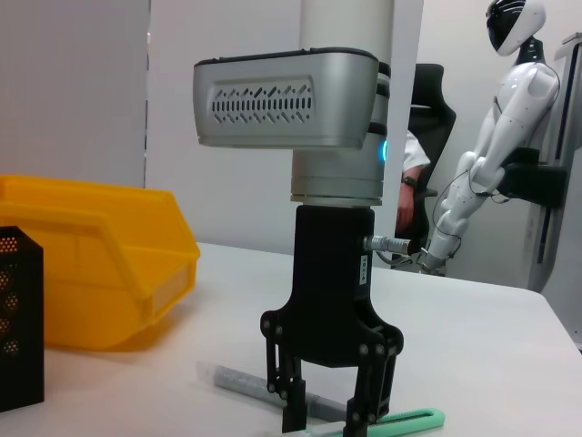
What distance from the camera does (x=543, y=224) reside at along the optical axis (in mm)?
1985

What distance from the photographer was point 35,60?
0.674m

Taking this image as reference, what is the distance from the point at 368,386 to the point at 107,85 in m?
0.617

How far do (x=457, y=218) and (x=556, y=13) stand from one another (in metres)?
1.039

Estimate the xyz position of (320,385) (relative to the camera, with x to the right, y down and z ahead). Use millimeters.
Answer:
(29, 131, 441)

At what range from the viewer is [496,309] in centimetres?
65.5

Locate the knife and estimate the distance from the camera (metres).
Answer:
(405, 420), 0.382 metres

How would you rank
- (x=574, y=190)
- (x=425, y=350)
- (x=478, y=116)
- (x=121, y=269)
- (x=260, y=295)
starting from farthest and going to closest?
(x=478, y=116) → (x=574, y=190) → (x=260, y=295) → (x=425, y=350) → (x=121, y=269)

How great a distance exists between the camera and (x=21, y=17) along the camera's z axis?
645 mm

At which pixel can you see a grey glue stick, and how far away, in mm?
(238, 380), 414 mm

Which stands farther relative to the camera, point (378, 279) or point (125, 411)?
point (378, 279)

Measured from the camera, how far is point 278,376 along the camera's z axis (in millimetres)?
347

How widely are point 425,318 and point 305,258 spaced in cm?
34.1

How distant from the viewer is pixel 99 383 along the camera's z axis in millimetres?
417

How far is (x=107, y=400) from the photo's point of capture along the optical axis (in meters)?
0.396

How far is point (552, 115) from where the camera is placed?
1860 mm

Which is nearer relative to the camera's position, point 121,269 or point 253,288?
point 121,269

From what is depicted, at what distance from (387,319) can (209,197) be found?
38.8 cm

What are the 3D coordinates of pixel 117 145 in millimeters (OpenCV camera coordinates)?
(-243, -110, 813)
